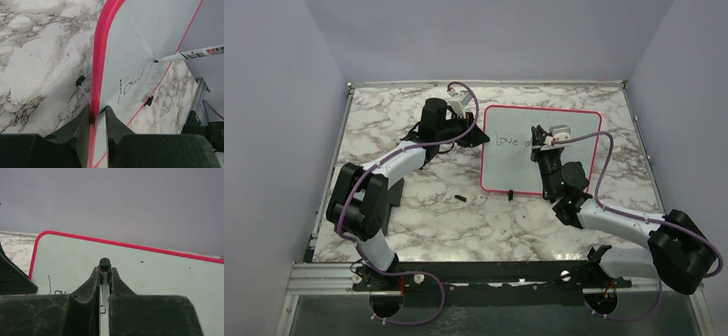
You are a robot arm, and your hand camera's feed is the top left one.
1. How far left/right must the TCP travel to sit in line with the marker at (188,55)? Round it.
Right 0.11 m
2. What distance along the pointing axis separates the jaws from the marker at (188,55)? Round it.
About 0.07 m
